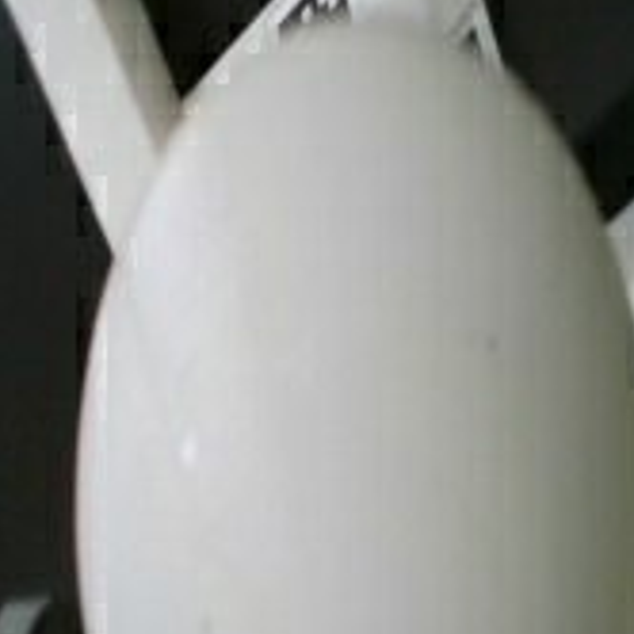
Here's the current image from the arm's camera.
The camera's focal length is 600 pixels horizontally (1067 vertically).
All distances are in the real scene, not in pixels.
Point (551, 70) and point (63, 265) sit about 16cm from each other.
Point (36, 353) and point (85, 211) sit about 3cm from each other.
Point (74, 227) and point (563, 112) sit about 16cm from each other.
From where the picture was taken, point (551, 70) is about 18cm away.
